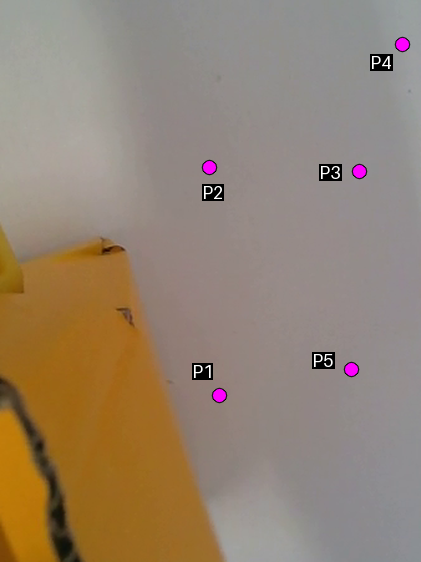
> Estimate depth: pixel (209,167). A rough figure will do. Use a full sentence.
Pixel (209,167) is at a depth of 22 centimetres.
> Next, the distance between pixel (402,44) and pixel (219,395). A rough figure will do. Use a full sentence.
The actual distance between pixel (402,44) and pixel (219,395) is close to 19 centimetres.
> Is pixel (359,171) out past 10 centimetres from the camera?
Yes.
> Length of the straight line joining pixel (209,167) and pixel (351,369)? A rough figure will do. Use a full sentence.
Pixel (209,167) and pixel (351,369) sit about 13 centimetres from each other.
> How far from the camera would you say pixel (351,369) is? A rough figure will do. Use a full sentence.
The depth of pixel (351,369) is 27 centimetres.
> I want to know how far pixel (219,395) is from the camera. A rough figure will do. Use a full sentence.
From where the picture was taken, pixel (219,395) is about 24 centimetres away.
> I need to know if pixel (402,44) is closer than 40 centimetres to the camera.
Yes.
